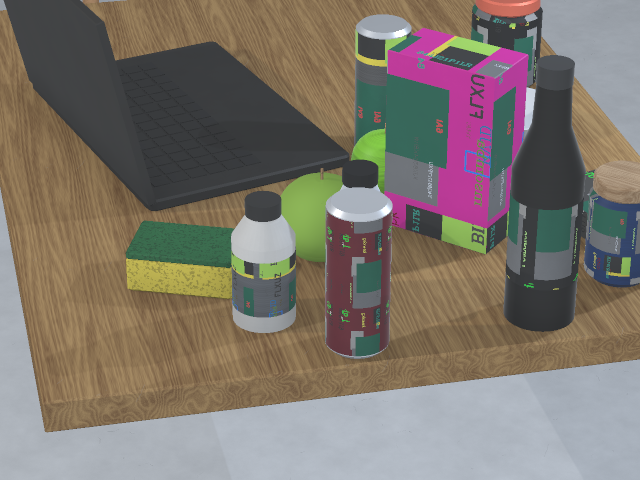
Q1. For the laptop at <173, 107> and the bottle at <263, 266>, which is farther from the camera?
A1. laptop

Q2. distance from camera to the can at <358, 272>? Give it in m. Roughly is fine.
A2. 1.6

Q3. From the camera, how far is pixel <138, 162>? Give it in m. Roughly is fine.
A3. 1.8

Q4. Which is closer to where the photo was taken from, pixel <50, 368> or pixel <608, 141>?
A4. pixel <50, 368>

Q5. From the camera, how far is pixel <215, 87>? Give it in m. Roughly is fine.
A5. 2.0

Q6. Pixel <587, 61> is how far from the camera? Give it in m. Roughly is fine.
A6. 3.9

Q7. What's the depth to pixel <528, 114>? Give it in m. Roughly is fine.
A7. 2.0

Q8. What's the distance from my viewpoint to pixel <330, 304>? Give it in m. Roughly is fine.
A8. 1.6

